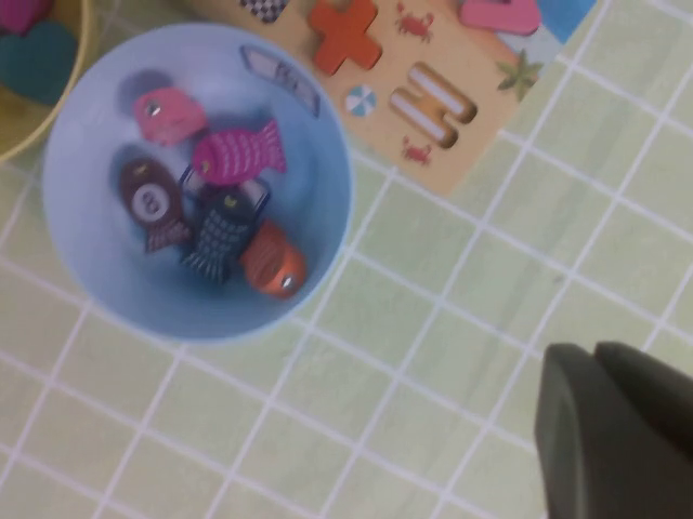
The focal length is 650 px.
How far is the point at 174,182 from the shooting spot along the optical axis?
29.4 centimetres

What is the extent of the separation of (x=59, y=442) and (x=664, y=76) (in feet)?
1.095

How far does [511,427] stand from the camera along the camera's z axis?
0.317 m

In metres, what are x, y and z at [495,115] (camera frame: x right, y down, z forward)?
(0.072, -0.070, 0.301)

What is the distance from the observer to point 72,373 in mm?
318

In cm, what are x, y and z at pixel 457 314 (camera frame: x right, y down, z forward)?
(5.7, 2.3, 31.3)

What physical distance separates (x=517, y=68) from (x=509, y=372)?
14.2 cm

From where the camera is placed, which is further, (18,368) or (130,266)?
(18,368)

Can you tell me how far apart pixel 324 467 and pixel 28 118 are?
0.694ft

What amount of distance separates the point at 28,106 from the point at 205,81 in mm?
81

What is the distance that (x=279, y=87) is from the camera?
0.285m

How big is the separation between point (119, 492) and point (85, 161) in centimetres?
16.3

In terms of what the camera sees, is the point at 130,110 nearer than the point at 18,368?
Yes

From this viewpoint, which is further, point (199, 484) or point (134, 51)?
point (199, 484)

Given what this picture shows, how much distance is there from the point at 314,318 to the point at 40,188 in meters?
0.142

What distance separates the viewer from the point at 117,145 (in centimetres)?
28.2

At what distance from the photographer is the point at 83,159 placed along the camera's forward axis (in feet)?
0.892

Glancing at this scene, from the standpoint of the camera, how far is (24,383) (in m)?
0.318

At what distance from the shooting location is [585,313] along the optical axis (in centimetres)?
31.2

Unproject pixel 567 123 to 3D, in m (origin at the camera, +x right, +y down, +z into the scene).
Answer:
(0.106, -0.066, 0.304)

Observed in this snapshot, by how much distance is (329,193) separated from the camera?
0.967ft
